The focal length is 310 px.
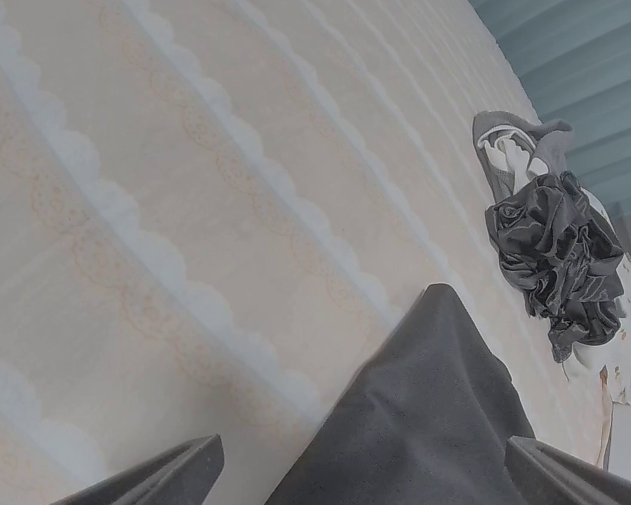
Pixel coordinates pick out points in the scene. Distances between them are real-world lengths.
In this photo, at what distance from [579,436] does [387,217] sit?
23.58 inches

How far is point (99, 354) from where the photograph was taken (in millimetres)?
99

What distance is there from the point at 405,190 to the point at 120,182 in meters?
0.190

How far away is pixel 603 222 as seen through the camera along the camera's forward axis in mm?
329

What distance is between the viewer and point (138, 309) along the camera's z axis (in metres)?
0.112

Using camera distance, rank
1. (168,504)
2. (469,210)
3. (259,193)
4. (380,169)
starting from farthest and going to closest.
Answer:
(469,210)
(380,169)
(259,193)
(168,504)

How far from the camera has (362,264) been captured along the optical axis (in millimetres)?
186

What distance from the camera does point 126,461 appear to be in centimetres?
8.9

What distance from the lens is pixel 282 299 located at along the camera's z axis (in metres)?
0.150

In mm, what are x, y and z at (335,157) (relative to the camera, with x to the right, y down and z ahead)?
(12, -63, 201)

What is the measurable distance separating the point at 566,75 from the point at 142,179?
5.134ft

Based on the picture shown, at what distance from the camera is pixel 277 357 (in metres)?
0.139

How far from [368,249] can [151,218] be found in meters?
0.124

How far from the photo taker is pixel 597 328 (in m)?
0.327

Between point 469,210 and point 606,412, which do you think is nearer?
point 469,210

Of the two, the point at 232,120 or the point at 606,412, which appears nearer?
the point at 232,120

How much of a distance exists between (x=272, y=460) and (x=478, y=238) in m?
0.277

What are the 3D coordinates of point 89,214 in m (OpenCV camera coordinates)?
(-0.091, -0.017, 0.112)

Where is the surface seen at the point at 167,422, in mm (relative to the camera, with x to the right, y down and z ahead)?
(-59, 63, 103)

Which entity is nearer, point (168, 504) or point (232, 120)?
point (168, 504)

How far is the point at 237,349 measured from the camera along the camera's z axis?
0.130 metres

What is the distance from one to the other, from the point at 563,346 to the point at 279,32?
1.730ft

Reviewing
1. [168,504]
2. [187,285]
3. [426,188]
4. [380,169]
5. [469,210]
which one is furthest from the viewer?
[469,210]
